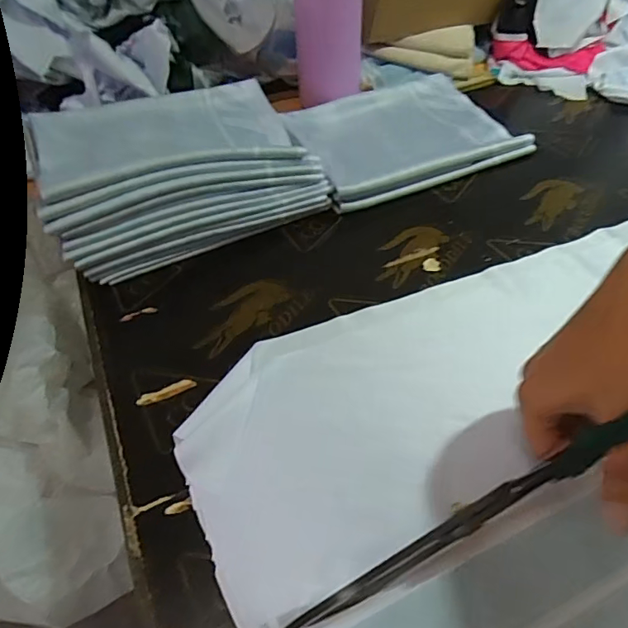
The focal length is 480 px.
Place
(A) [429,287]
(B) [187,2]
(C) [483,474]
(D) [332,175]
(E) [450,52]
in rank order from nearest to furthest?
(C) [483,474]
(A) [429,287]
(D) [332,175]
(B) [187,2]
(E) [450,52]

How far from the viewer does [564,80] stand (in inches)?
30.53

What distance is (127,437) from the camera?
15.39 inches

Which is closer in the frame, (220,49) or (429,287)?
(429,287)

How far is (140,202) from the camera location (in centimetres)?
47.3

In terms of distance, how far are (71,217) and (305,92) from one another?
0.46m

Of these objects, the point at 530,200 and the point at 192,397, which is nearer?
the point at 192,397

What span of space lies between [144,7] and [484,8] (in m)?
0.51

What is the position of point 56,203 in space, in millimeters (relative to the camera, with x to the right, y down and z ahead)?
(-238, -102, 442)

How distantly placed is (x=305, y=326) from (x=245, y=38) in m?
0.46

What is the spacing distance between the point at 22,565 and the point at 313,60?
2.325 feet

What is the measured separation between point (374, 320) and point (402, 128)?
0.36 metres

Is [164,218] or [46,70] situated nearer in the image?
[164,218]

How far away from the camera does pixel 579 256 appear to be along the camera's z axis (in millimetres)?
511

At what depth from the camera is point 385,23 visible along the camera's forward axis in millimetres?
708

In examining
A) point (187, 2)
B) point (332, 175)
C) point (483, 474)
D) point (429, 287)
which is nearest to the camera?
point (483, 474)

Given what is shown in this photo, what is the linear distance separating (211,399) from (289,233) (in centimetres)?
23.2

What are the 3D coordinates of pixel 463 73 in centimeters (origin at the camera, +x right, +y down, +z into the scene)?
(24.1, -38.8, 77.4)

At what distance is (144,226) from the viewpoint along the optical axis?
48.7 cm

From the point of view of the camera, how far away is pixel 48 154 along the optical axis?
0.50m

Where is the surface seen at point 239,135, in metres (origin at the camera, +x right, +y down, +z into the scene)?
(-0.091, -0.216, 0.580)

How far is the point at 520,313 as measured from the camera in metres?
0.46

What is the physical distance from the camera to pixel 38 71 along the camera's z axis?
0.60 meters
